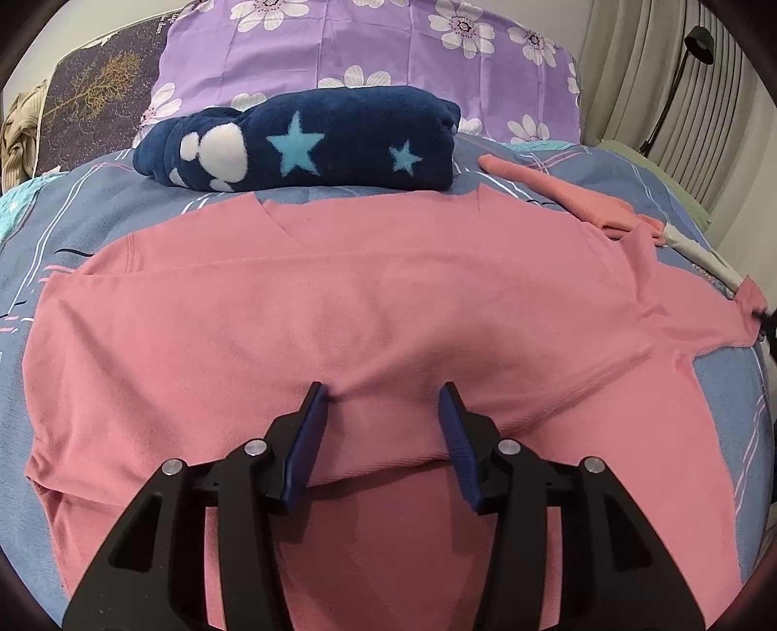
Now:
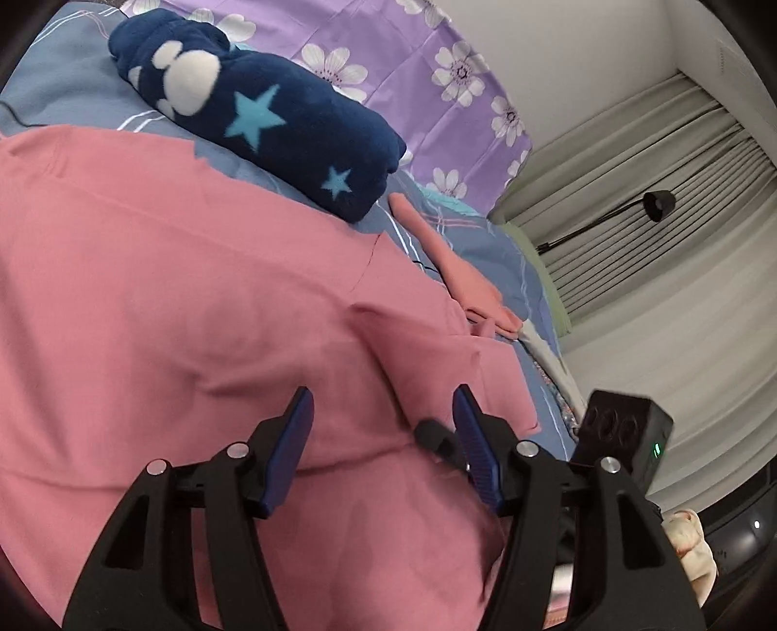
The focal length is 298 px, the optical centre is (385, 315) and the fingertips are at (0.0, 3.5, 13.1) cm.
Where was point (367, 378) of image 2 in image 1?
[518, 328]
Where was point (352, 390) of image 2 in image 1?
[504, 346]
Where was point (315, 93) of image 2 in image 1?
[333, 99]
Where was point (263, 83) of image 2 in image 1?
[285, 117]
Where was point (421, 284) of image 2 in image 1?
[544, 217]
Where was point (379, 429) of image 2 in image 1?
[549, 381]
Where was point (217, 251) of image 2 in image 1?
[309, 265]
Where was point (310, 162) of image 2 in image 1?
[370, 154]
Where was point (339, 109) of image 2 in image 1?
[363, 98]
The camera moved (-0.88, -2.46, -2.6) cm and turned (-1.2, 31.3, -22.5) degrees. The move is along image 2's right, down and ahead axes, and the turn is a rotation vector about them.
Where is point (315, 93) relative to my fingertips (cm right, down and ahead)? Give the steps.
Same point in image 1: (333, 99)
Lens distortion: noticeable, but triangulation still works here
With the camera's turn undone = (333, 99) rotated by (1.2, -31.3, 22.5) degrees = (252, 7)
Parallax in y = 7 - 93 = -86 px
Pixels from centre = 7 - 315 = -308 px
Depth = (focal length × move down - pixels from centre × move ahead) / parallax = (298 × (-2.46) - (-308) × (-2.6)) / (-86) = (-733.08 - 800.8) / (-86) = -1533.88 / (-86) = 17.8 cm
Right of the camera ≈ -5.4 cm
Down from the camera ≈ -17.1 cm
From the fingertips = (right, down, depth) - fingertips = (-5.4, -17.1, 17.8) - (0.0, 3.5, 13.1) = (-5.4, -20.6, 4.7) cm
Between the fingers? no
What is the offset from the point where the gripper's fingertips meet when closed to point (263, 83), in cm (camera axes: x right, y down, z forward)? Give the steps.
Same point in image 1: (285, 117)
Lens distortion: too large to triangulate
Estimated depth ≈ 16.8 cm
Right of the camera ≈ -9.6 cm
Down from the camera ≈ -18.4 cm
From the fingertips = (right, down, depth) - fingertips = (-9.6, -18.4, 16.8) - (0.0, 3.5, 13.1) = (-9.6, -21.9, 3.7) cm
Between the fingers? no
